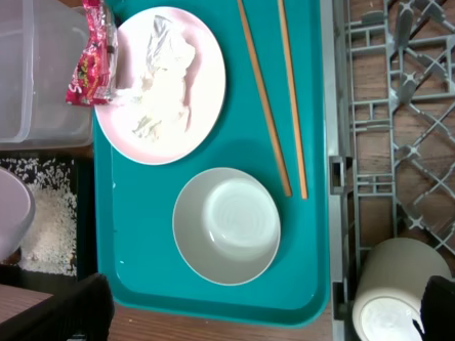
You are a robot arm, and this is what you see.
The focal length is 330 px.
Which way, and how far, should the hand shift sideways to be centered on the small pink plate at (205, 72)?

For the small pink plate at (205, 72): 7.2 cm to the left.

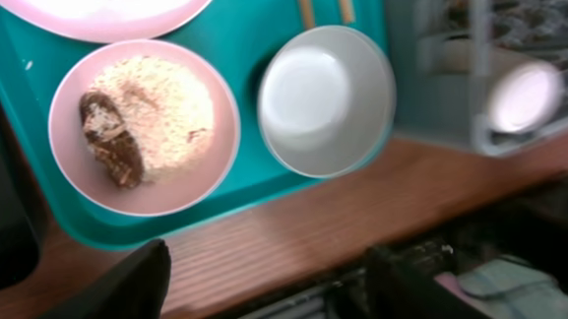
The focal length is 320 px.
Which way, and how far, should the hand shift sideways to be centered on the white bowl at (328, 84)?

For the white bowl at (328, 84): 5.5 cm to the right.

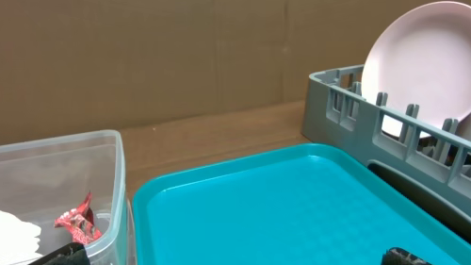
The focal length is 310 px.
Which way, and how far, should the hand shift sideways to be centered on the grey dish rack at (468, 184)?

For the grey dish rack at (468, 184): 22.5 cm to the right.

